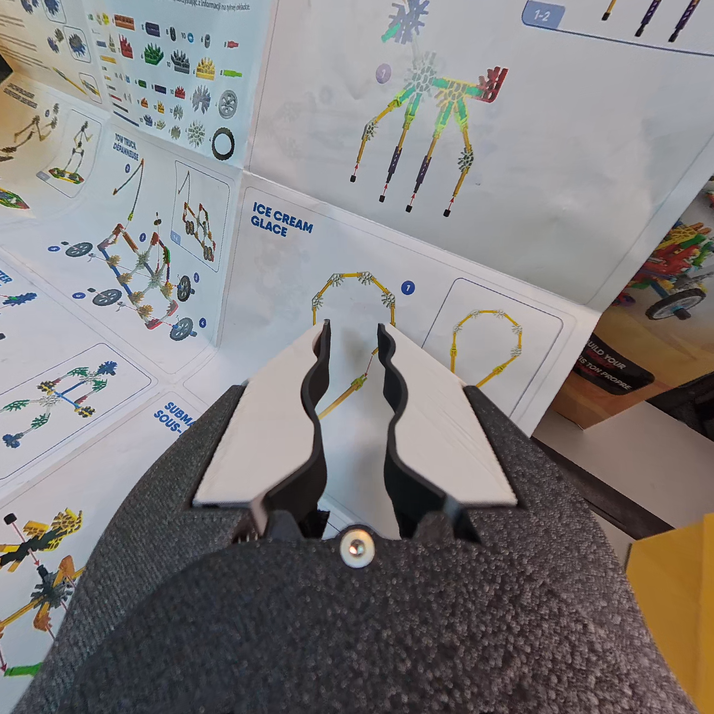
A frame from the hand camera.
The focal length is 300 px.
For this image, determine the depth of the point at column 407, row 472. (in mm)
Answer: 69 mm.
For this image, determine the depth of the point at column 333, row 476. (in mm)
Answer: 164 mm.
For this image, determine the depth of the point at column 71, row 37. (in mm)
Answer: 215 mm.
